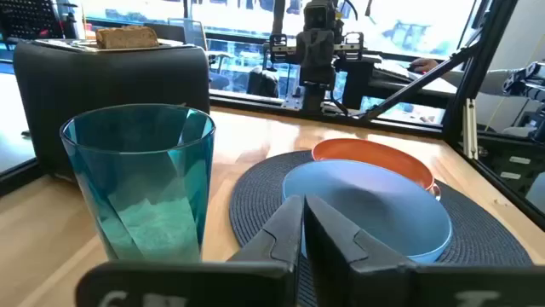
**Estimate the camera's range to the surface at column 444, row 199. In centimeters, please. Tell me briefly.**
It's about 43.2 cm away.

**Is the camera closer to the surface at column 244, row 256 than to the surface at column 192, row 101? Yes or no?**
Yes.

**Distance of the surface at column 244, row 256 relative to the surface at column 192, row 101? In centimeters, please. Tell me briefly.**
Straight line: 41.7 cm.

**How far into the scene is the surface at column 92, row 68, counting from the camera? In centimeters, please. Tell me briefly.**
Roughly 28.8 cm from the viewpoint.

**Give me the depth of the surface at column 86, row 211. In centimeters, please. Tell me briefly.**
Depth: 32.4 cm.

**Checking: how far is the surface at column 358, row 256 from my camera right now? In centimeters, please. Tell me briefly.**
About 6.1 cm from the camera.

